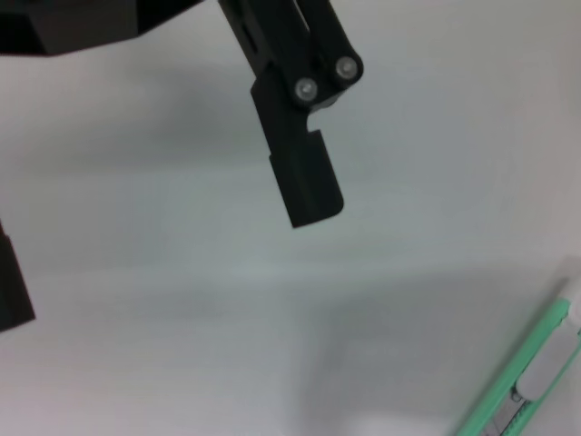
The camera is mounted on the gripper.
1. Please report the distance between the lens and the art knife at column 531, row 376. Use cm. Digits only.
19.2
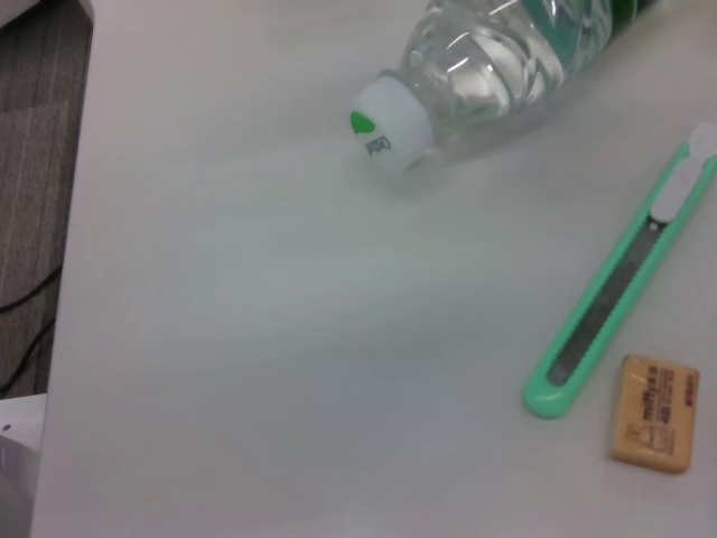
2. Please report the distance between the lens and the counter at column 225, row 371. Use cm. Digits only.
24.6
